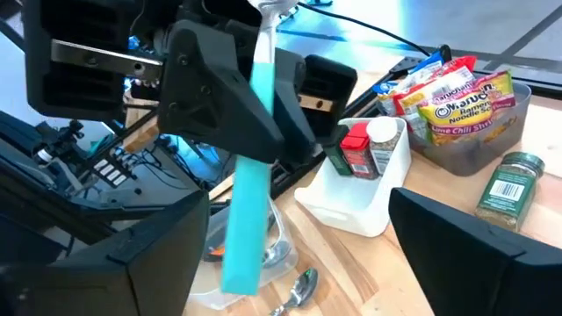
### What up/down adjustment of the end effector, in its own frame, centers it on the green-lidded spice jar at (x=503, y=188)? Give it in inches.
Move the gripper 4.2 in down.

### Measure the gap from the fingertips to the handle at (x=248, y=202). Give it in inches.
Distance is 1.3 in.

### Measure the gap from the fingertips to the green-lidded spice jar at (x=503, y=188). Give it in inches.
Distance is 14.3 in.

